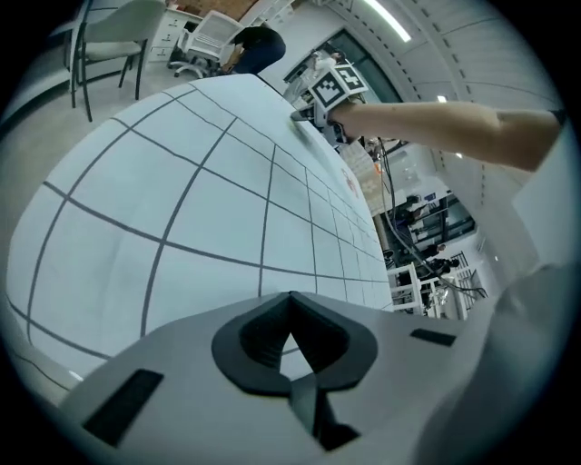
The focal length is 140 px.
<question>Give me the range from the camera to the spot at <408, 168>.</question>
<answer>2824 millimeters.</answer>
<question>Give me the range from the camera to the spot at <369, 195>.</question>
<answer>1539 millimeters.</answer>
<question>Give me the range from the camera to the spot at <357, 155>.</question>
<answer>1304 millimeters.</answer>
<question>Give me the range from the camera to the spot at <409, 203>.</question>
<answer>3489 millimeters.</answer>
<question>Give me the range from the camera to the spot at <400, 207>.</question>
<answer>3688 millimeters.</answer>
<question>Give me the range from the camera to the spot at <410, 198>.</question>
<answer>3468 millimeters.</answer>
